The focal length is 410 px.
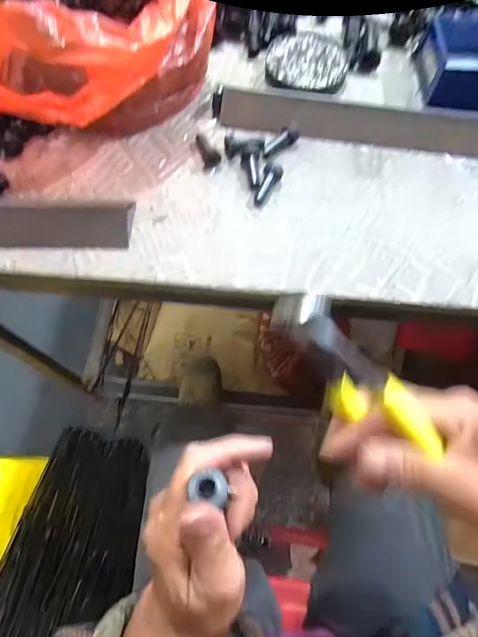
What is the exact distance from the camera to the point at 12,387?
1.147 metres

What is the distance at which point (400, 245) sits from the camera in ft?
1.170

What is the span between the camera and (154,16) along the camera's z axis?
31.5 centimetres

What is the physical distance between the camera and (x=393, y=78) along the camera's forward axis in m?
0.449

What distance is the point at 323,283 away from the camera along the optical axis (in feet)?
1.112

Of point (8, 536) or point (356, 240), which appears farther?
point (8, 536)

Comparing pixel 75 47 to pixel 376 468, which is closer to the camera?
pixel 376 468

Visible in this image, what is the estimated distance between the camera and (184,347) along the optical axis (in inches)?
40.29

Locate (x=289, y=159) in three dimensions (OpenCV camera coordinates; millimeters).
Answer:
(49, -152, 393)

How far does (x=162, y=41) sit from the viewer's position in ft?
1.034

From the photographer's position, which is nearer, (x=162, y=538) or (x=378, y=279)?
(x=162, y=538)

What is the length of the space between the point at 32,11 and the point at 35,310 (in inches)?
32.51

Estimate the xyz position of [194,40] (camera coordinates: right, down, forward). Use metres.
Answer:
(-0.041, -0.255, 0.376)

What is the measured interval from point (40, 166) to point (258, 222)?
21.2 centimetres

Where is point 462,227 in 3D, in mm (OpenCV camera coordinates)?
(200, -82, 367)

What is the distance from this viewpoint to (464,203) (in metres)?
0.379

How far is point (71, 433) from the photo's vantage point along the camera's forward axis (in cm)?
104.7

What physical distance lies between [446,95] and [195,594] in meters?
0.554

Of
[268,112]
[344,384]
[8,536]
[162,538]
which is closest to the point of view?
[162,538]

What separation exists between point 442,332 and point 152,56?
983mm

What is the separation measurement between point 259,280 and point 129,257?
0.112 m

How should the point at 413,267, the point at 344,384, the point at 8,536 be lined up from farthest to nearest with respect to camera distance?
1. the point at 8,536
2. the point at 413,267
3. the point at 344,384

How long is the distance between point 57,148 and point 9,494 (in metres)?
0.893
